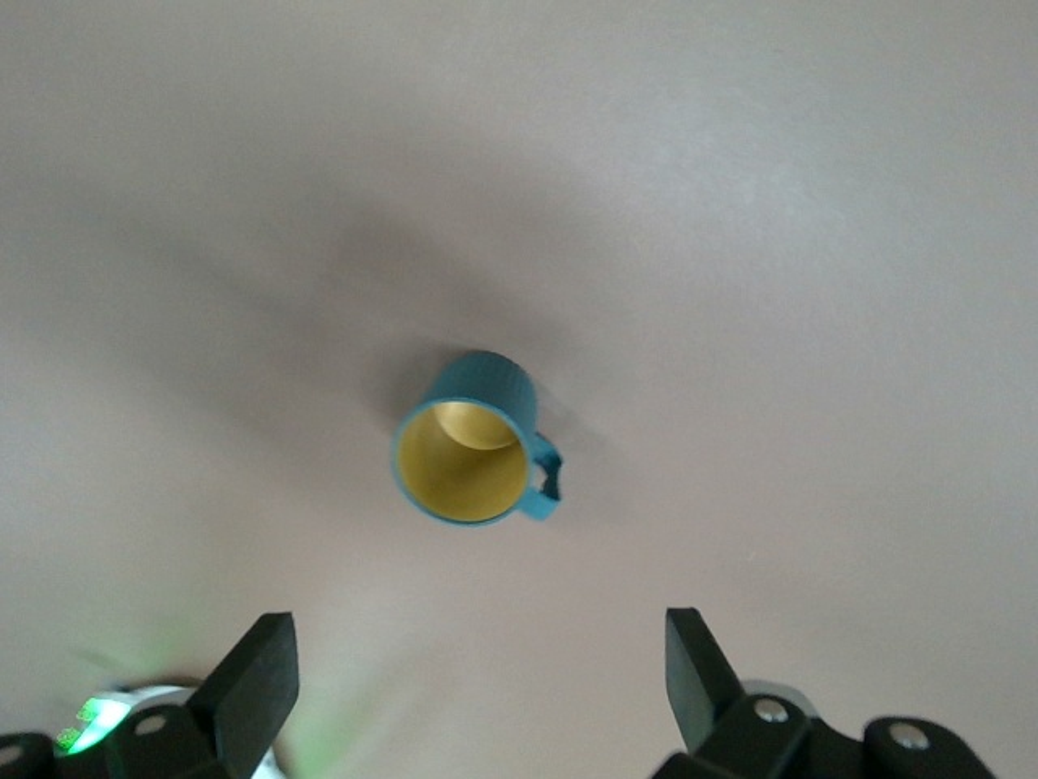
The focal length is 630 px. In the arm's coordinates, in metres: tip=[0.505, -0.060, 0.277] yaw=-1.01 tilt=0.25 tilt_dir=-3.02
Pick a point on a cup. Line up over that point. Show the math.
Cup: at (471, 450)
Where the gripper would land: (546, 342)
Error right in the picture: about -0.054 m
Error up in the picture: about -0.080 m
Picture right, in the arm's axes = (cos(yaw), sin(yaw)) = (cos(-1.01), sin(-1.01)) = (0.532, -0.847)
Picture up, in the arm's axes = (-sin(yaw), cos(yaw)) = (0.847, 0.532)
Move = error right * picture right + error up * picture up = -0.054 * (0.532, -0.847) + (-0.080) * (0.847, 0.532) = (-0.096, 0.003) m
Goal = tip + move = (0.505, -0.060) + (-0.096, 0.003) = (0.409, -0.057) m
Length of the move = sqrt((-0.096)^2 + 0.003^2) = 0.096 m
Lined up before moving (within 0.02 m)? 0.096 >= 0.02, so no
